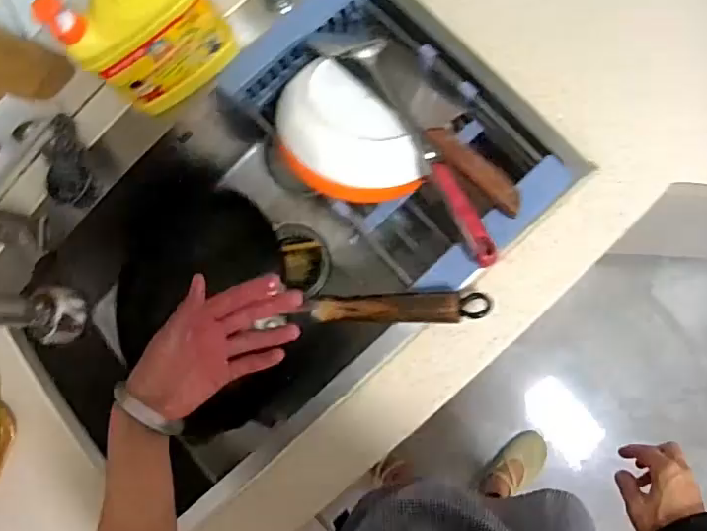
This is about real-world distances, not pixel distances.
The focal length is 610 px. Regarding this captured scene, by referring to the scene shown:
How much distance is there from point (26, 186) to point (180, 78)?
0.261 metres

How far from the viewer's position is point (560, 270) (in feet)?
2.022

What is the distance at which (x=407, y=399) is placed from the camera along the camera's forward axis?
63.0 cm

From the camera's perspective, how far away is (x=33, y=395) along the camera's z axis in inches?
27.00

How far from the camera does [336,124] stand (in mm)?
633

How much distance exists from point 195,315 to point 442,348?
0.267m

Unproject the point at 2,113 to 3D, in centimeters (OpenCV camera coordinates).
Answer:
(-37.6, -15.5, 55.2)

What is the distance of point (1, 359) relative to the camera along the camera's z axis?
2.313 ft

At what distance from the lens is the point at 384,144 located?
24.92 inches

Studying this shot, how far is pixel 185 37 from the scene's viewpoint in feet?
1.940

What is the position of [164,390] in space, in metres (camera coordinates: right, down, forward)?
(-0.153, 0.099, 0.466)

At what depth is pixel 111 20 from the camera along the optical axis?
0.520 meters

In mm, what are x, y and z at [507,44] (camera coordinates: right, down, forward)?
(177, -261, 667)

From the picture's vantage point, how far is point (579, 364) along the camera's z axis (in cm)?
136.5
